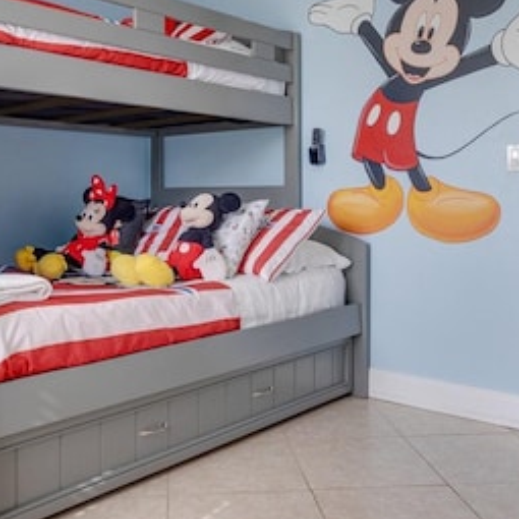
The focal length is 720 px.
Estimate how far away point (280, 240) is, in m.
2.93
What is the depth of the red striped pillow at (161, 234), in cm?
307.9
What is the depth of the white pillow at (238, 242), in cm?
296.9
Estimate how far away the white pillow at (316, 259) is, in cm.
313.9
